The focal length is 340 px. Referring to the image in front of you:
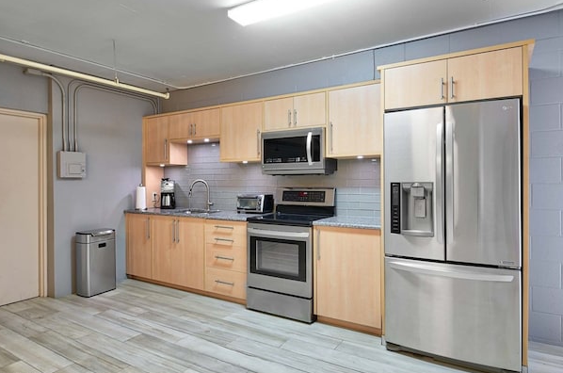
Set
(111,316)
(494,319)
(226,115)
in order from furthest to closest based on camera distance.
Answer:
(226,115)
(111,316)
(494,319)

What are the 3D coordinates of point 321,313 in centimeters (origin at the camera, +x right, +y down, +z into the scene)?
(38, 120, 326)

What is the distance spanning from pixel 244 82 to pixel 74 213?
267cm

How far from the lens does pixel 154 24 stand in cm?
294

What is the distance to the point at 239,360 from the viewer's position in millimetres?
2641

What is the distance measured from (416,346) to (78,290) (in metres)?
3.78

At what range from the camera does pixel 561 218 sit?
9.31ft

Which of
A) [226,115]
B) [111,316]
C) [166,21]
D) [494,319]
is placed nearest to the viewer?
[494,319]

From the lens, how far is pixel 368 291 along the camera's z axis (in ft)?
9.95

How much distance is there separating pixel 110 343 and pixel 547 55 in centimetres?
439

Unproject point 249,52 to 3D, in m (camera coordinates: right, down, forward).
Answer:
(-0.34, -1.41, 3.63)

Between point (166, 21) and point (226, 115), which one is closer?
point (166, 21)

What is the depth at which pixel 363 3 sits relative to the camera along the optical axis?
8.62ft

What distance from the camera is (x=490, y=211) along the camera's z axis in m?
2.42

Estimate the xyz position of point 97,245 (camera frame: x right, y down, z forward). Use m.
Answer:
(-2.23, 0.71, 4.15)

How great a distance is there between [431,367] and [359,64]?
2.90 meters

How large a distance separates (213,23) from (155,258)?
2.99 meters

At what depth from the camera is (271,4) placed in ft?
8.33

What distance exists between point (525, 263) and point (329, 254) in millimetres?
1498

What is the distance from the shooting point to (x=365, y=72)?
3666 millimetres

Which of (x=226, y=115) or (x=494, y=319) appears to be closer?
(x=494, y=319)

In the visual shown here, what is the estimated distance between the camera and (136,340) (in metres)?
2.96
